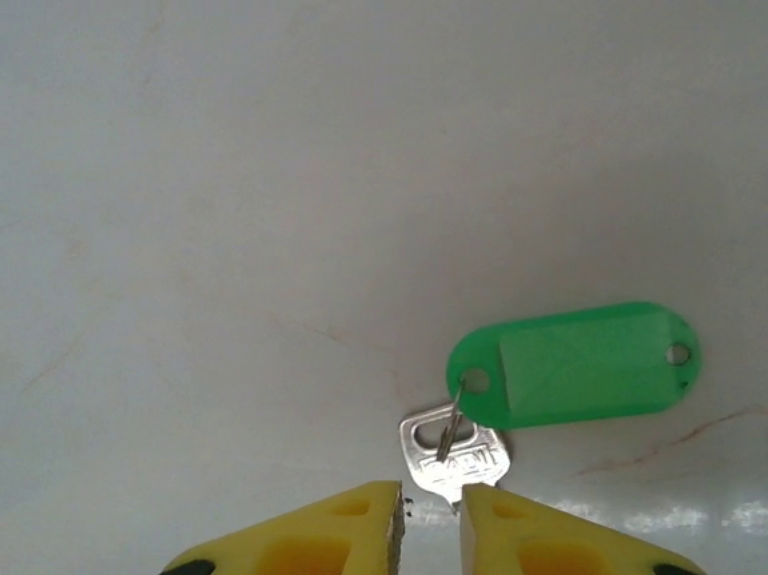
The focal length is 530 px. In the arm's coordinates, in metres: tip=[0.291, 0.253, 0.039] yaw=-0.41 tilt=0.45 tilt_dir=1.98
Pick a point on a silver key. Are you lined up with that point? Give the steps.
Silver key: pixel (456, 456)
Where the gripper would land: (468, 453)
Error right in the image ≈ -0.003 m
Error up in the image ≈ -0.001 m
Image right, in the arm's axes = (cos(yaw), sin(yaw)) = (cos(-0.41), sin(-0.41)) = (0.917, -0.399)
Image up, in the arm's axes = (-sin(yaw), cos(yaw)) = (0.399, 0.917)
Move = error right × image right + error up × image up = -0.003 × (0.917, -0.399) + (-0.001) × (0.399, 0.917) = (-0.003, 0.000) m
Goal = tip + move = (0.291, 0.253) + (-0.003, 0.000) = (0.288, 0.253) m
Length of the move = √((-0.003)² + 0.000²) = 0.003 m
Lined up (within 0.02 m)? 0.003 < 0.02, so yes
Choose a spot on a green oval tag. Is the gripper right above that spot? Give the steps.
Green oval tag: pixel (579, 362)
Where the gripper would land: (468, 453)
Error right in the image ≈ 0.022 m
Error up in the image ≈ 0.024 m
Image right, in the arm's axes = (cos(yaw), sin(yaw)) = (cos(-0.41), sin(-0.41)) = (0.917, -0.399)
Image up, in the arm's axes = (-sin(yaw), cos(yaw)) = (0.399, 0.917)
Move = error right × image right + error up × image up = 0.022 × (0.917, -0.399) + 0.024 × (0.399, 0.917) = (0.030, 0.013) m
Goal = tip + move = (0.291, 0.253) + (0.030, 0.013) = (0.321, 0.266) m
Length of the move = √(0.030² + 0.013²) = 0.033 m
Lined up (within 0.02 m)? 0.033 ≥ 0.02, so no
